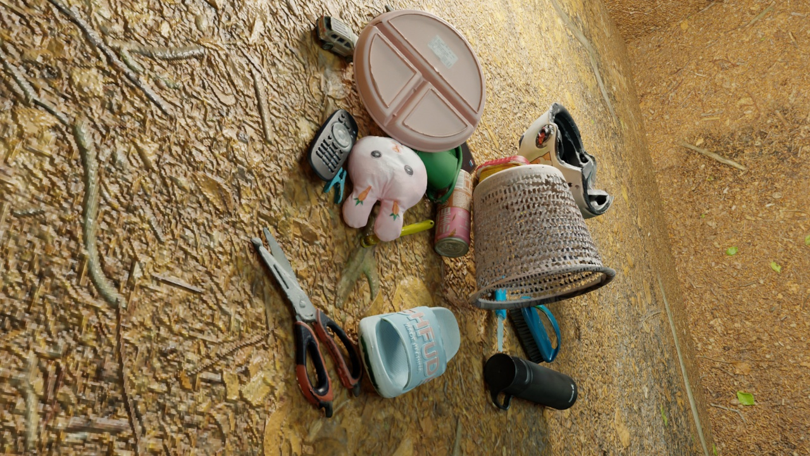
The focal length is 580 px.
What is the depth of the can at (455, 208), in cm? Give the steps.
Opposite edges: (460, 170), (456, 257)
Physical size parallel to the image plane ≈ 14.5 cm
Size in the image = √((460 − 456)² + (257 − 170)²) = 87 px
Distance from the camera = focal length × physical size ÷ size in the image = 580 × 14.5 ÷ 87 = 96.7 cm
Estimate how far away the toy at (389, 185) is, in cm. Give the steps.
Opposite edges: (384, 136), (384, 241)
Physical size parallel to the image plane ≈ 14.5 cm
Size in the image = 241 − 136 = 105 px
Distance from the camera = focal length × physical size ÷ size in the image = 580 × 14.5 ÷ 105 = 80.1 cm
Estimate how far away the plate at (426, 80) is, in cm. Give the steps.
Opposite edges: (418, 10), (418, 150)
Physical size parallel to the image plane ≈ 21.1 cm
Size in the image = 150 − 10 = 140 px
Distance from the camera = focal length × physical size ÷ size in the image = 580 × 21.1 ÷ 140 = 87.4 cm
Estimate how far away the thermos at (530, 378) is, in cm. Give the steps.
Opposite edges: (485, 382), (575, 382)
Physical size parallel to the image plane ≈ 15.9 cm
Size in the image = 575 − 485 = 90 px
Distance from the camera = focal length × physical size ÷ size in the image = 580 × 15.9 ÷ 90 = 102.5 cm
